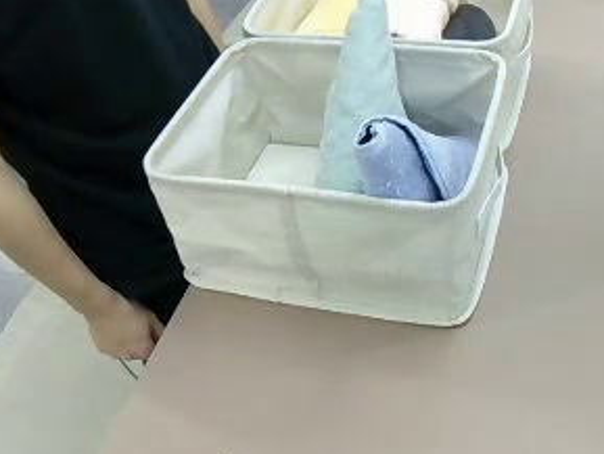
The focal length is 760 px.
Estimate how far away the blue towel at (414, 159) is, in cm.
59.3
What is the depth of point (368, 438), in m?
0.583
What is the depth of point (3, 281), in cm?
200.0
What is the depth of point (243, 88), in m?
0.759
